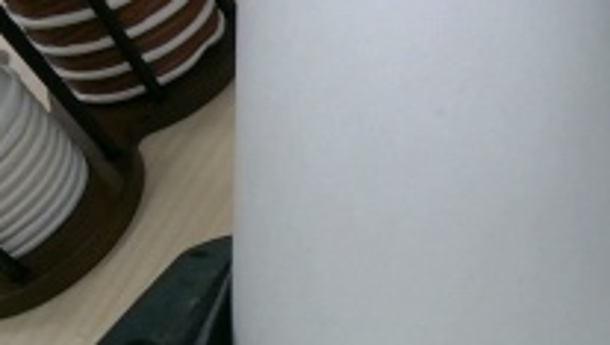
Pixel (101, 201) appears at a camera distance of 28 centimetres.
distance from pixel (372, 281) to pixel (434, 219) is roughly 1 centimetre
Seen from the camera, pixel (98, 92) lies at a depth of 32 centimetres.
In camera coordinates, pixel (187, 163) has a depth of 30 centimetres.
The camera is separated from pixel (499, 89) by 7 centimetres.
